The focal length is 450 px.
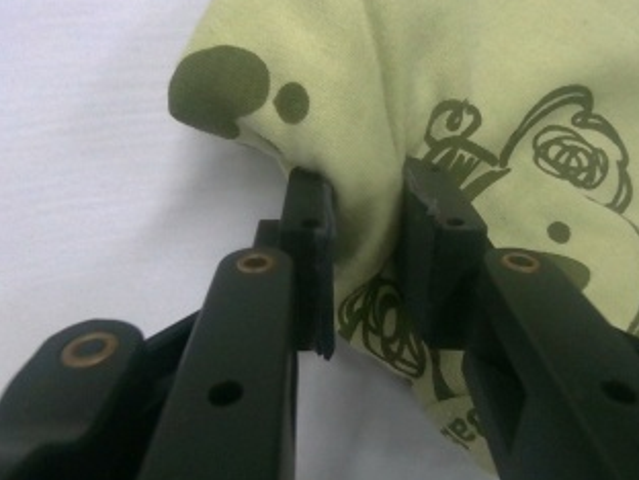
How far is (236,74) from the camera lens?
82 mm

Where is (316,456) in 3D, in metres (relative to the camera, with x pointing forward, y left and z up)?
(0.106, 0.001, -0.052)

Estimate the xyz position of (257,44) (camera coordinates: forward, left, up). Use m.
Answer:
(0.082, 0.011, 0.036)

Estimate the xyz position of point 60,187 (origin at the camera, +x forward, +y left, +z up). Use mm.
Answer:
(109, 63, 13)

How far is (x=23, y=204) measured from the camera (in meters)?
0.107

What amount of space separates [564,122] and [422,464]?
0.287 ft

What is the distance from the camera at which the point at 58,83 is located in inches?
4.52

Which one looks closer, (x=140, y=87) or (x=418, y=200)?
(x=418, y=200)

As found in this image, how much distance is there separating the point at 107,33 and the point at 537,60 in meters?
0.108

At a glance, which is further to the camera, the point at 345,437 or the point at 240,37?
the point at 345,437

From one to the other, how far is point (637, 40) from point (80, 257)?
5.42 inches

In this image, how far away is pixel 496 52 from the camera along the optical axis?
9.3 cm

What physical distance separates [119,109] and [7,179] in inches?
1.22

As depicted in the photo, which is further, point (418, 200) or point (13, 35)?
point (13, 35)

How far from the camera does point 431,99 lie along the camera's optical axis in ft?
0.309

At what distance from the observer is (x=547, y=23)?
3.71 inches

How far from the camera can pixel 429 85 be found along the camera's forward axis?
0.309 ft

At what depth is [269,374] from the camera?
0.056 meters

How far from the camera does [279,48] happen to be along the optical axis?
0.271 ft

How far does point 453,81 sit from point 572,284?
0.049 meters

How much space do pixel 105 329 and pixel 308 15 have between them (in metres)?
0.065
